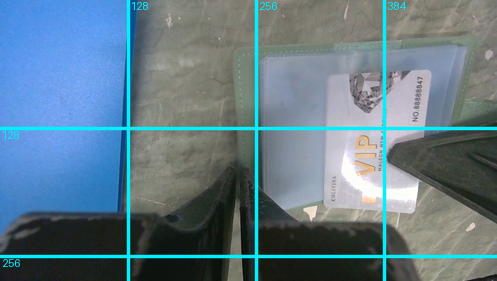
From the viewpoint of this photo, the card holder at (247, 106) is 14.0 centimeters away.
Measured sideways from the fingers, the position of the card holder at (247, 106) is 0.6 centimeters right.
